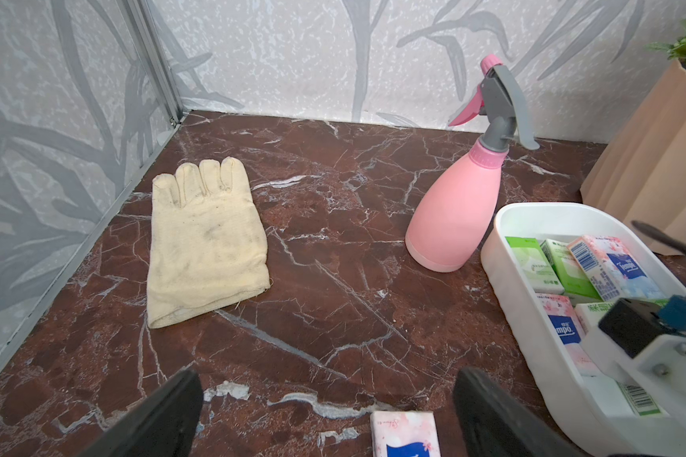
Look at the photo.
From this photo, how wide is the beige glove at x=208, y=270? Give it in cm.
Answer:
roughly 14.2 centimetres
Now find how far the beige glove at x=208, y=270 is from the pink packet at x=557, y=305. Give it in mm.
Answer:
roughly 391 millimetres
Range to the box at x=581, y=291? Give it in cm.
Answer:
roughly 29.8 centimetres
